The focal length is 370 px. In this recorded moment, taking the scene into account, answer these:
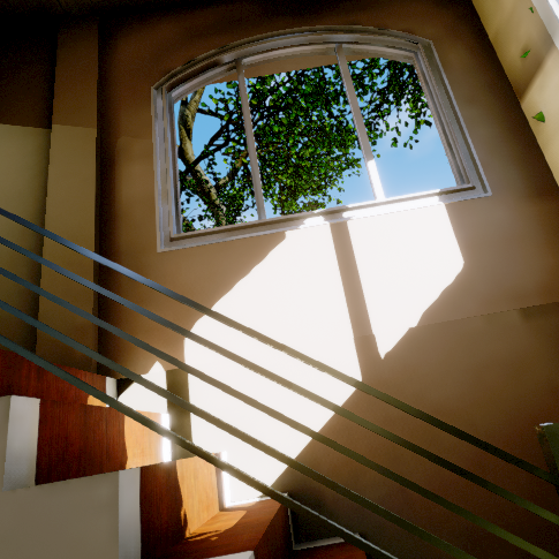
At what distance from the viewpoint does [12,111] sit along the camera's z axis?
2.83 meters

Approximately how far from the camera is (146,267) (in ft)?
7.26

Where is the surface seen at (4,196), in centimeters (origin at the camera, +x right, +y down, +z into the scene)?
(-174, -51, 254)

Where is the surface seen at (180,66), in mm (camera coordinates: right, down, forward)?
(-691, -1499, 2823)

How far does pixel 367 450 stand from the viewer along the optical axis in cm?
168

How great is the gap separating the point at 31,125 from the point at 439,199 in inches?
109

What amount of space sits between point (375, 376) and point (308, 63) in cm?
298

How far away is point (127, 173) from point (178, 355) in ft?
4.16

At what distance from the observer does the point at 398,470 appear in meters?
1.63

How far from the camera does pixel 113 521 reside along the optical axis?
31.9 inches

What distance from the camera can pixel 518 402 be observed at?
168 cm

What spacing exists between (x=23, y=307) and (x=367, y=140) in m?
2.30

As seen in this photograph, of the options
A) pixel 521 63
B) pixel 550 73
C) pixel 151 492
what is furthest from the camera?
pixel 521 63

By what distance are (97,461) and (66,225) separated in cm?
158

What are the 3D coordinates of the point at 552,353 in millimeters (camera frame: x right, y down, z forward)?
(1395, 379, 1755)

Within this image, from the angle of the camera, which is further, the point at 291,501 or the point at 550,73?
the point at 550,73

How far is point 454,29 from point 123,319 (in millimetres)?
2977

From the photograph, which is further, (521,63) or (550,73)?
(521,63)

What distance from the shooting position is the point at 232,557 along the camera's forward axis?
2.66 ft

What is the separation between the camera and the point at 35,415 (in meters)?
1.01

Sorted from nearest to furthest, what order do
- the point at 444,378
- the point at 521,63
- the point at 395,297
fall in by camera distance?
1. the point at 444,378
2. the point at 395,297
3. the point at 521,63

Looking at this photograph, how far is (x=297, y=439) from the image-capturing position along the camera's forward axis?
1741 mm

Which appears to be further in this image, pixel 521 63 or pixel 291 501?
pixel 521 63
